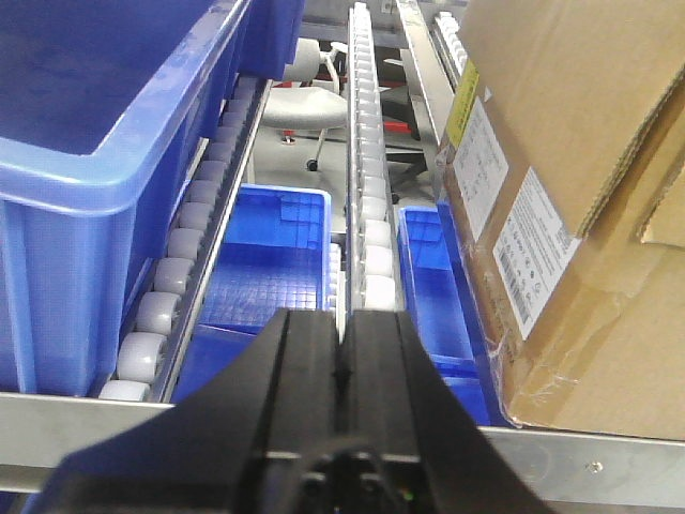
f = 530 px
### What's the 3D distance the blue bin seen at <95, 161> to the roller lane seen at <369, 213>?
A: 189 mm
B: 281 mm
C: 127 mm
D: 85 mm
B: 281 mm

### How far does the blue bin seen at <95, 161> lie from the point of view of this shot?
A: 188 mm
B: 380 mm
A: 188 mm

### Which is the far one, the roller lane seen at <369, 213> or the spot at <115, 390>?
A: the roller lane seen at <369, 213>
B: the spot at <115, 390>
A: the roller lane seen at <369, 213>

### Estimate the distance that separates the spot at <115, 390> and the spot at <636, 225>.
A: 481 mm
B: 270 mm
B: 270 mm

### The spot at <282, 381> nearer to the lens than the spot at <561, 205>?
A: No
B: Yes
B: Yes

